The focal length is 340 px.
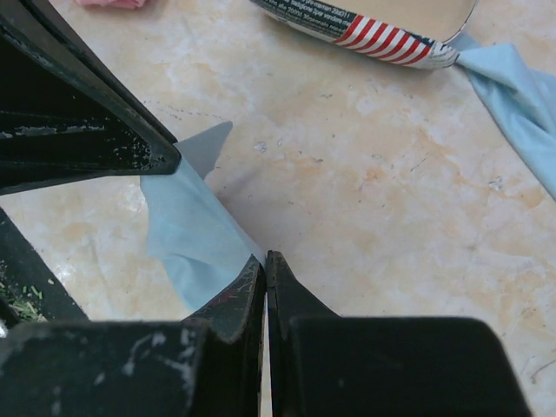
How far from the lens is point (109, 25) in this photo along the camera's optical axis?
0.278 metres

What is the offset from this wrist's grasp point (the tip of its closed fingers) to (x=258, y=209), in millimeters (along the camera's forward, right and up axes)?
(89, -10, 21)

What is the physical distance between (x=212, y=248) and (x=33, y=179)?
0.080 meters

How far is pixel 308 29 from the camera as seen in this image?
0.779ft

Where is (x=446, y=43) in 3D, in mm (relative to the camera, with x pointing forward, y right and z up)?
(255, 128, 128)

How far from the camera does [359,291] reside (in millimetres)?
224

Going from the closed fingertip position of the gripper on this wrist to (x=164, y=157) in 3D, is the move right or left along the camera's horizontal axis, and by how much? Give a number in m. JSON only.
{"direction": "left", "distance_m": 0.044}

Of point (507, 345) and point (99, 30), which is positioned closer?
point (507, 345)

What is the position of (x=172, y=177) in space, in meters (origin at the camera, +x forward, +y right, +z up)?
(0.154, -0.048, 0.015)

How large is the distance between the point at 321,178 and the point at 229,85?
0.337ft

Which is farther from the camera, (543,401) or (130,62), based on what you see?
(130,62)

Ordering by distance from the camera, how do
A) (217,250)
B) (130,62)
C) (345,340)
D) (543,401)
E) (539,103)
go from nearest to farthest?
1. (345,340)
2. (217,250)
3. (543,401)
4. (539,103)
5. (130,62)

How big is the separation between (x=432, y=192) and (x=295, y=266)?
0.110 metres

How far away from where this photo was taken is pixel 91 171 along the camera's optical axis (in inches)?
5.17

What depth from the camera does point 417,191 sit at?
0.791 ft

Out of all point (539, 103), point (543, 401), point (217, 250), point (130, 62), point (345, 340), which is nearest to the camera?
point (345, 340)

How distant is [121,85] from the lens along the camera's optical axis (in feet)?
0.418

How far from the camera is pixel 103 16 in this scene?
0.918 feet

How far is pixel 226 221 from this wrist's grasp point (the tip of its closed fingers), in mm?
26

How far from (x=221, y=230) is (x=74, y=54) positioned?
0.290ft

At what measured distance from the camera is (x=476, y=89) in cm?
25.9

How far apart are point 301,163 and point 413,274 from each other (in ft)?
0.353

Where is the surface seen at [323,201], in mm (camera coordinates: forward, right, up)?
(240, 32, 7)

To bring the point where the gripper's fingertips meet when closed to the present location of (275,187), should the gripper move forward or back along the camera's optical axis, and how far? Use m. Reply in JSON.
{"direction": "forward", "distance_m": 0.093}

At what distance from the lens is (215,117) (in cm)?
25.6

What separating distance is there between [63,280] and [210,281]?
0.338 ft

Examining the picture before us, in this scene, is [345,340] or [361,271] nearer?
[345,340]
